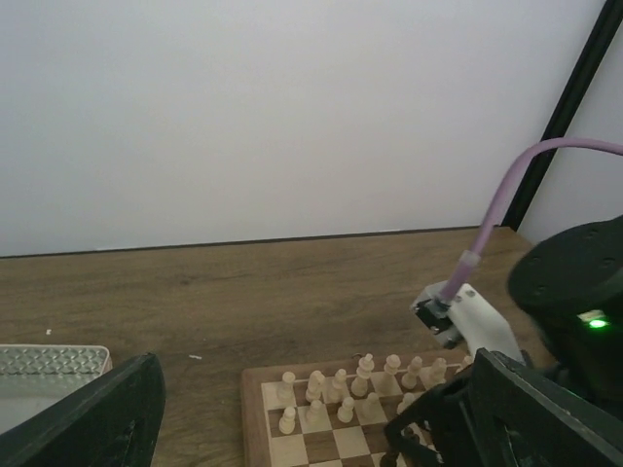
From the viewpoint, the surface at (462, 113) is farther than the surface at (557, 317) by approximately 576 millimetres.
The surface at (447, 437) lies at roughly 230 millimetres from the camera.
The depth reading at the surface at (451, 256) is 746 millimetres.
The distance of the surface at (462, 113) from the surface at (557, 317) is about 664 millimetres.
